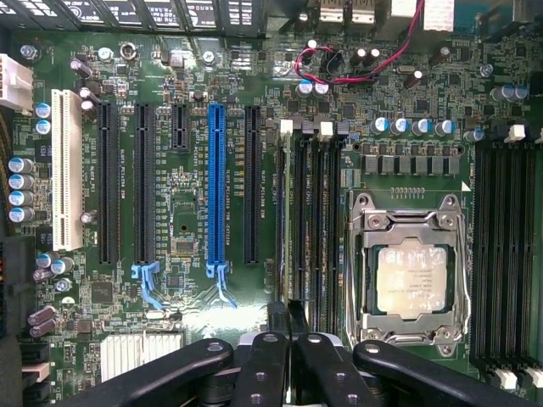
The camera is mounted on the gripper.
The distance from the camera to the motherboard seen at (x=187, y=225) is 19.6 cm.
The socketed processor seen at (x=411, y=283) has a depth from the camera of 20.0 cm.
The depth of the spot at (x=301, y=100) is 19.9 cm.
